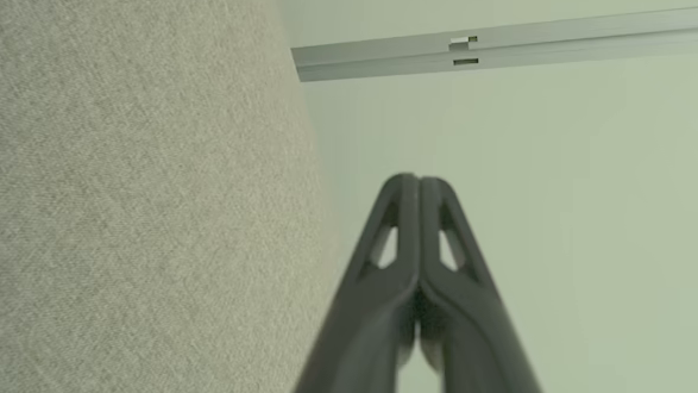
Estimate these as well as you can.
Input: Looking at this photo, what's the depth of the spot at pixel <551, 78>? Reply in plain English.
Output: The camera is 0.742 m from the spot at pixel <551, 78>.
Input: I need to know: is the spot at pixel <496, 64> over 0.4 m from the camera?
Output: yes
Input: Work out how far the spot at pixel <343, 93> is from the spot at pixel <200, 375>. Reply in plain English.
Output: About 0.597 m.
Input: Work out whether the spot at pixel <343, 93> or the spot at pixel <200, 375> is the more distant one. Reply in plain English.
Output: The spot at pixel <343, 93> is further away.
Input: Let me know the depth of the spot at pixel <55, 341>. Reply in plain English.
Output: Somewhere near 0.174 m.
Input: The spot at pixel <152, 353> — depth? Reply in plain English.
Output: 0.217 m or so.
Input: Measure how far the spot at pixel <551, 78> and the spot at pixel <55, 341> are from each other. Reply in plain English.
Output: Close to 0.697 m.
